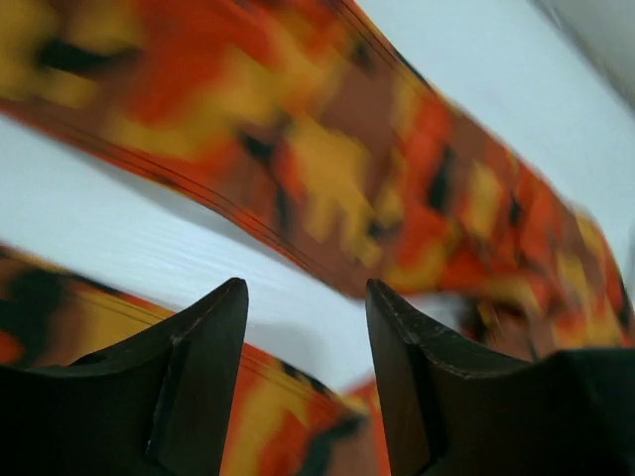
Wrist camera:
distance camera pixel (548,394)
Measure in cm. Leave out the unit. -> 3.6
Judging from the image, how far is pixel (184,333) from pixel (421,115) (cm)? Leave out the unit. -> 33.1
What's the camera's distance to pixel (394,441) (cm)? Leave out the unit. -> 9.1
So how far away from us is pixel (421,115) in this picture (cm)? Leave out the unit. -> 36.1
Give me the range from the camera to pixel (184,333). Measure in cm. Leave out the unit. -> 9.0
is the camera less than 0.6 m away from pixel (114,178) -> Yes.
